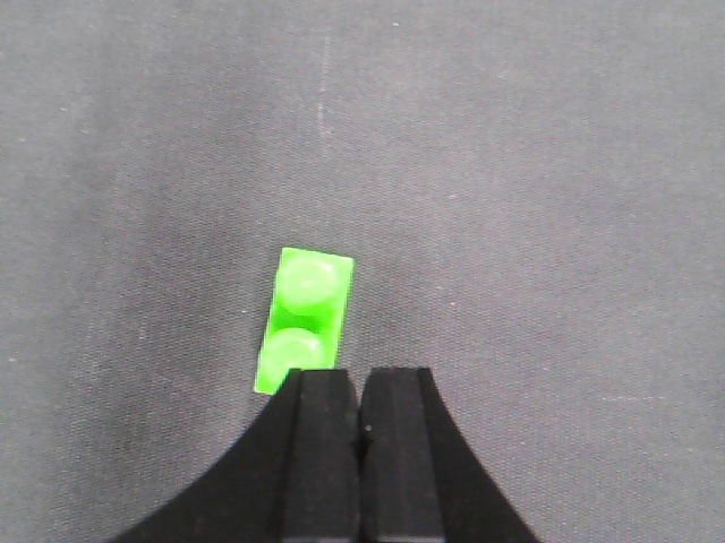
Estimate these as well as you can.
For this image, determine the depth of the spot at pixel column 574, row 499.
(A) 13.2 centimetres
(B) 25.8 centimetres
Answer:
B
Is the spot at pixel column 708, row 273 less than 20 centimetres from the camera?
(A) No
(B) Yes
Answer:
A
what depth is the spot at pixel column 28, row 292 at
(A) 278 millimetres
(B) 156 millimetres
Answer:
A
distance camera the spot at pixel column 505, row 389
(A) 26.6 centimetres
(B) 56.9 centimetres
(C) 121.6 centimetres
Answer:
A
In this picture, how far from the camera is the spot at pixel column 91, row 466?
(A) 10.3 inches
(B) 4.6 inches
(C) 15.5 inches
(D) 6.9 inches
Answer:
A
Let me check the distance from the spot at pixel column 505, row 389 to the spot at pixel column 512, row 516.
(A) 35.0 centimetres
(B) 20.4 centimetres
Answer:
B
